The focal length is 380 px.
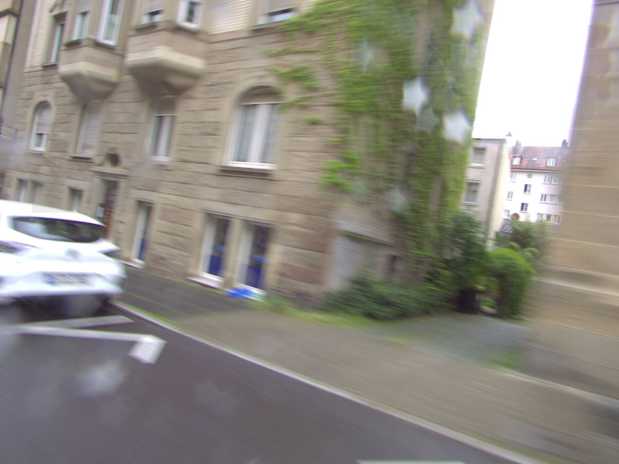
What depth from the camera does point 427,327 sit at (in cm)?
999

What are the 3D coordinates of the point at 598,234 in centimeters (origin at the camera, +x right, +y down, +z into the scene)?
(396, 3, 504)

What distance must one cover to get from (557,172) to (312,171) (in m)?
4.32

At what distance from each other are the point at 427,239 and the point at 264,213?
7.26m

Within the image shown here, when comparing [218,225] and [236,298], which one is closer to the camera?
[236,298]

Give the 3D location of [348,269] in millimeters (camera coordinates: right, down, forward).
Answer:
(889, 813, 8608)

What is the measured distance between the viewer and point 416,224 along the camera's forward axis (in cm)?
1234

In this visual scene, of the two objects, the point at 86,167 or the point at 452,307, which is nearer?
the point at 86,167

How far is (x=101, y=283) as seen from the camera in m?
5.55

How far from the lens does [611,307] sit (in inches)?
190

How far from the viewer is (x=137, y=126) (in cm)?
1143

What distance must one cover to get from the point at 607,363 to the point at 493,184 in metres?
25.1

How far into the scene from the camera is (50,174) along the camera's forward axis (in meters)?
14.1

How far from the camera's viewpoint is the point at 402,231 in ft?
37.0

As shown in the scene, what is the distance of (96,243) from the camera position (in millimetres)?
5492

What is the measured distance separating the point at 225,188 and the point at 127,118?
500cm

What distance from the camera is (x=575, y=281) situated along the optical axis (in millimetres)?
5134

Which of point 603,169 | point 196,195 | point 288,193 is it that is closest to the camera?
point 603,169

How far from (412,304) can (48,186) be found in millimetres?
13137

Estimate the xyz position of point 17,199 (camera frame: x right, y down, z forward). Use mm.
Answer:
(-11235, -1204, 15321)

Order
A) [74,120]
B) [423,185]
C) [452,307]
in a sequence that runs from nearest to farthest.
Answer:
[423,185] → [74,120] → [452,307]

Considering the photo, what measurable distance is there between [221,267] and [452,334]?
5967 mm

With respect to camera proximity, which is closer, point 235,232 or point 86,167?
point 235,232
